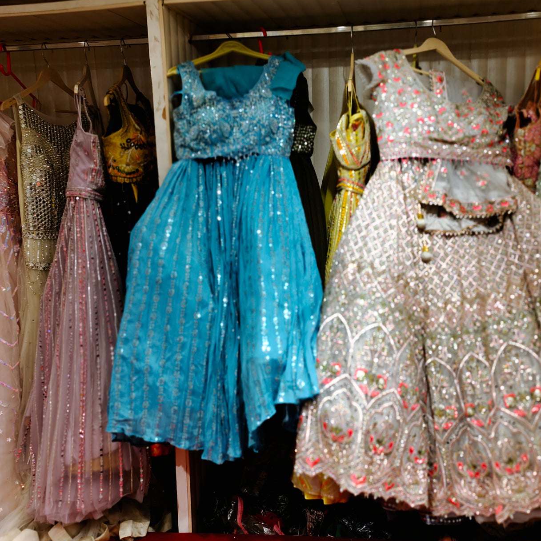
From the lens, the hanging dress near (79, 361) is about 2.3 m away.
From the lens, the blue lehenga near (222, 273) is about 2.2 m away.
From the lens, the yellow garment near (346, 171) is about 2.2 m away.
From the lens, the yellow hanger near (222, 52) is about 2.3 m away.
